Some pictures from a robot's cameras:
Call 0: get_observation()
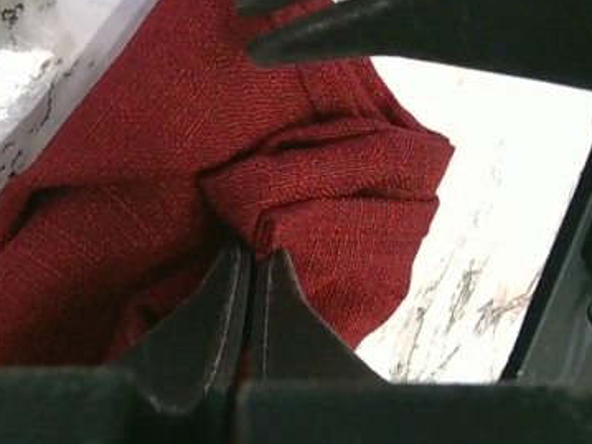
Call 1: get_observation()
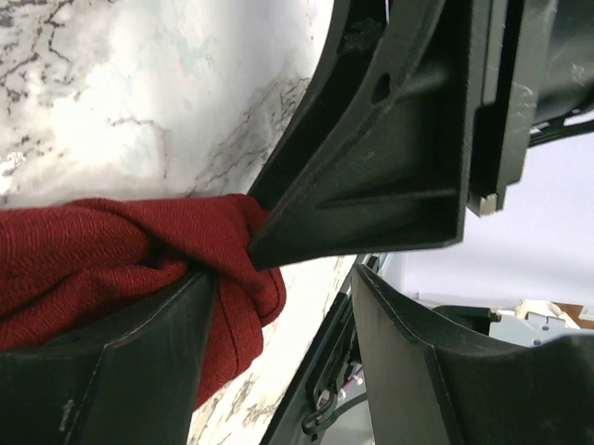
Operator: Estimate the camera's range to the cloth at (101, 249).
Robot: 4.0 inches
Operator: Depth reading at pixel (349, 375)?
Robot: 16.1 inches
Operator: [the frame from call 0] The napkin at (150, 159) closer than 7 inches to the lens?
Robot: Yep
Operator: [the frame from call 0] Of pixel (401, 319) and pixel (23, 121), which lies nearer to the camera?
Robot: Pixel (23, 121)
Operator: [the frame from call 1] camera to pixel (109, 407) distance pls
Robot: 2.6 inches
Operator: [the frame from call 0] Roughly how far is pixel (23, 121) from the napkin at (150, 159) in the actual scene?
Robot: 1.0 inches
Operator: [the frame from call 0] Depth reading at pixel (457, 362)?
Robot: 10.3 inches
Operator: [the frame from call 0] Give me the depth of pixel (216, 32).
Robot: 5.0 inches
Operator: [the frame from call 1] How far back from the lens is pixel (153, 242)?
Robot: 4.6 inches
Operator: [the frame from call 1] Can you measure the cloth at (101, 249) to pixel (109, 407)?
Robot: 1.9 inches
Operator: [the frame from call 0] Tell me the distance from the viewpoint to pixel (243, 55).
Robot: 5.2 inches
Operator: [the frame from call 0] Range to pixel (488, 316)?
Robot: 10.8 inches
